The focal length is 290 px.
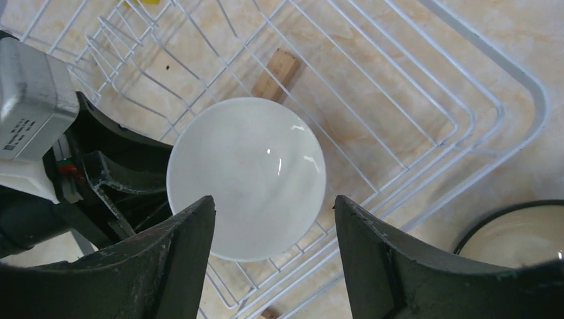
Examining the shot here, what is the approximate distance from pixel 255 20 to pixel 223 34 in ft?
0.133

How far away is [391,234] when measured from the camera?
93 mm

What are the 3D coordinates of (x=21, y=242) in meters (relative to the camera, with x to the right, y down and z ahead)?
(-0.161, 0.050, 0.176)

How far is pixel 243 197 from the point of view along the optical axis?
0.774 feet

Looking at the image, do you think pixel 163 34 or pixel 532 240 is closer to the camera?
pixel 532 240

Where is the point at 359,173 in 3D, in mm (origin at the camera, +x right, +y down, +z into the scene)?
(73, 11, 273)

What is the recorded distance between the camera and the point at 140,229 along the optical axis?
0.223 m

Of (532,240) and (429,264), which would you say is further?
(532,240)

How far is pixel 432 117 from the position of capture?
0.253 meters

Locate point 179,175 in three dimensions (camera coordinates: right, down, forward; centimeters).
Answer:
(-8.1, 1.1, 22.7)

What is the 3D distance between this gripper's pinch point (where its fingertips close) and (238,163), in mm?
95

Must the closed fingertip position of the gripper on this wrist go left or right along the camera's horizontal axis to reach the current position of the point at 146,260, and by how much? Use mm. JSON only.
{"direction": "left", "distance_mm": 30}

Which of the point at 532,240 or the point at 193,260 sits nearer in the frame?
the point at 193,260

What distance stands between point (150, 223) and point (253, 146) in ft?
0.339

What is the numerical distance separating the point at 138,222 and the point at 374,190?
0.673 ft

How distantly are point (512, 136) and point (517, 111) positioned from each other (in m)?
0.021

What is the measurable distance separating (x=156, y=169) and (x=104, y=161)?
86mm

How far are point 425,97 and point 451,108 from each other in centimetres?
2.3

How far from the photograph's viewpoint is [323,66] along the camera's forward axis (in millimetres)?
286

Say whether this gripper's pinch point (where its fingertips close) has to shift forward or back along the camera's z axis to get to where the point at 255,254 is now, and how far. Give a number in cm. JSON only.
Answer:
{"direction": "forward", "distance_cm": 6.7}

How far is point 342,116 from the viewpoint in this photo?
279 mm

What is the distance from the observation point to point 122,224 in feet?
0.656

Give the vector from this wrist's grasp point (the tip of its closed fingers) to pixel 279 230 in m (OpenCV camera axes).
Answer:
(0.002, 0.031, 0.067)

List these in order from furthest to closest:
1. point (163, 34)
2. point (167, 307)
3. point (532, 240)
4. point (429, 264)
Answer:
point (163, 34) → point (532, 240) → point (167, 307) → point (429, 264)

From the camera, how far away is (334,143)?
0.280 meters

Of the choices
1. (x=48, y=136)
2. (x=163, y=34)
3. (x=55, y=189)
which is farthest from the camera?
(x=163, y=34)

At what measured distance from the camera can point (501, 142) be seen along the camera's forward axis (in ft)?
0.773
